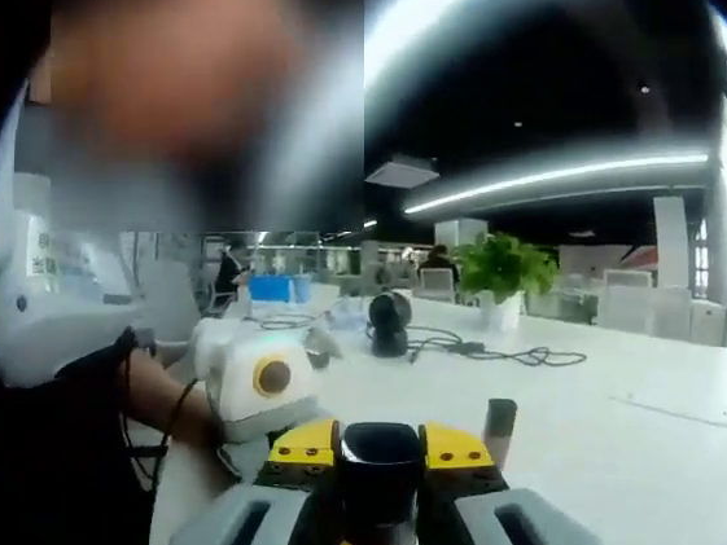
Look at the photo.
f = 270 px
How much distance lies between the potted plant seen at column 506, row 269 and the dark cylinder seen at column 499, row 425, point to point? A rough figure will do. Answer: It comes to 67 centimetres.
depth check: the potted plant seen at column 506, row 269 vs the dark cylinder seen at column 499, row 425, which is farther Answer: The potted plant is the farther one.
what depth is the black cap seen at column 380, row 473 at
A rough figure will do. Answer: The depth is 7 centimetres.
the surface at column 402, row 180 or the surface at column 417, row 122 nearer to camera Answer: It looks like the surface at column 417, row 122 is nearer.
